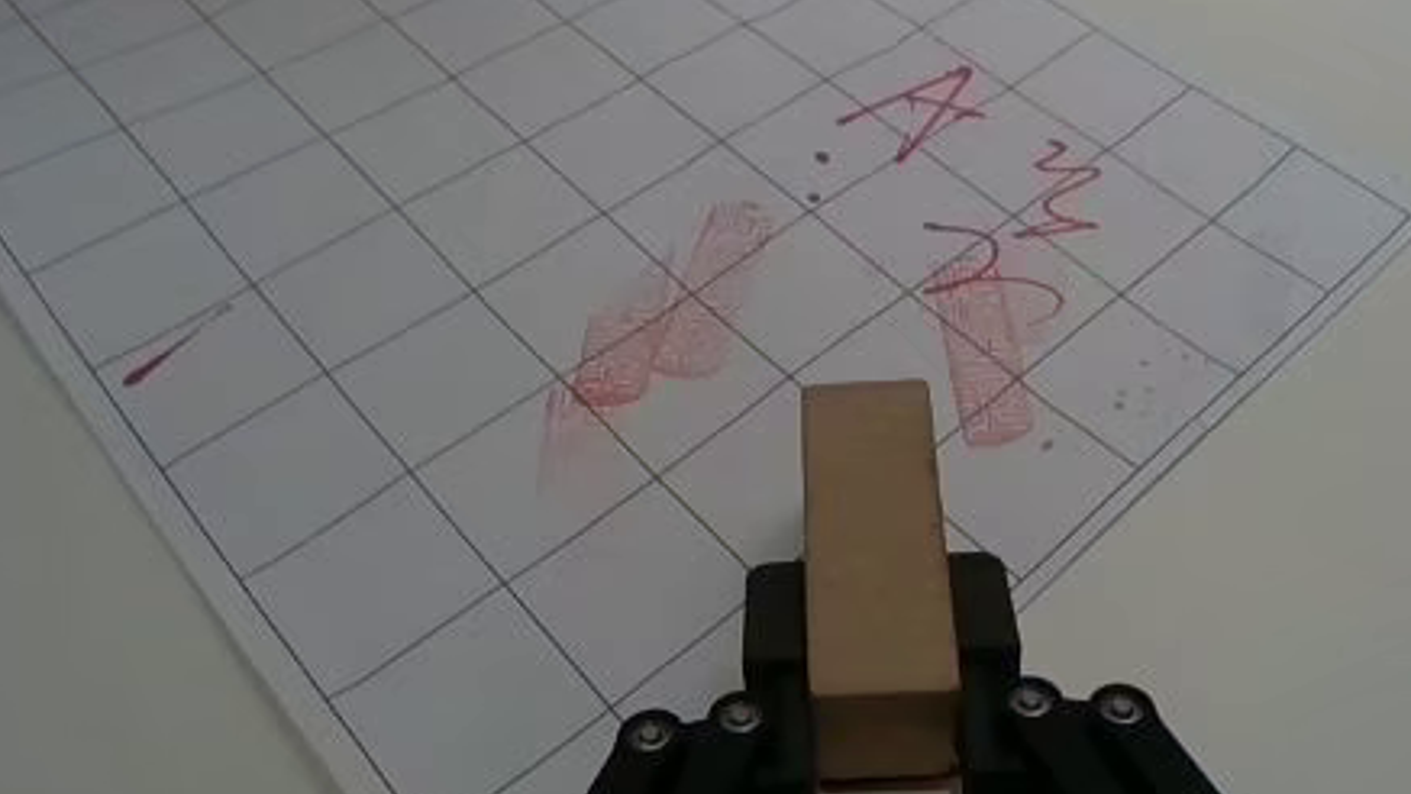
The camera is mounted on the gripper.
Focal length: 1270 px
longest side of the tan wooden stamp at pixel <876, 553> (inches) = 2.0
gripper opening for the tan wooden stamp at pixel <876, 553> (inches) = 0.7
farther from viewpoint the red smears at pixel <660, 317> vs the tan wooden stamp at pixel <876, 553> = red smears
